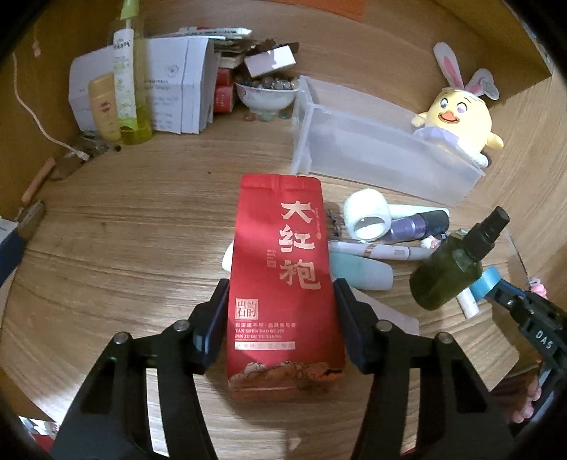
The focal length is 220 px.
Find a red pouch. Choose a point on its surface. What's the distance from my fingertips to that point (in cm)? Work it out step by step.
Where the fingertips would meet: at (282, 285), depth ~ 13.1 cm
Red pouch: at (284, 339), depth ~ 8.9 cm
Forward = object depth - fingertip depth = 8.9 - 13.1 = -4.2 cm
Right of the fingertips ~ 0.1 cm
Down from the fingertips ~ 1.5 cm
Straight-line distance = sqrt(forward**2 + right**2 + down**2) = sqrt((-4.2)**2 + 0.1**2 + 1.5**2) = 4.5 cm
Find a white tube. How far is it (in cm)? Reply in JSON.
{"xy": [463, 299], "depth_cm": 14.0}
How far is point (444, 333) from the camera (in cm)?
6.3
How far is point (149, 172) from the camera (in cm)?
19.2
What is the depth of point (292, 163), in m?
0.218
